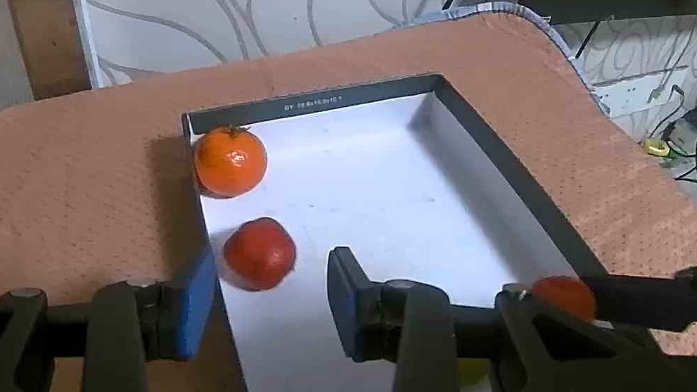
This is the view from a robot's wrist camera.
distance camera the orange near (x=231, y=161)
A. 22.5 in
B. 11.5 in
B. 11.5 in
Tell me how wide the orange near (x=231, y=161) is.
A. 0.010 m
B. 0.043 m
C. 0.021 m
B. 0.043 m
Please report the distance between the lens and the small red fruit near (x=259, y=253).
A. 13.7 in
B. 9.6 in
B. 9.6 in
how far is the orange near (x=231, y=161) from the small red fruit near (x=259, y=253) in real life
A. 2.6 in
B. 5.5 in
A. 2.6 in
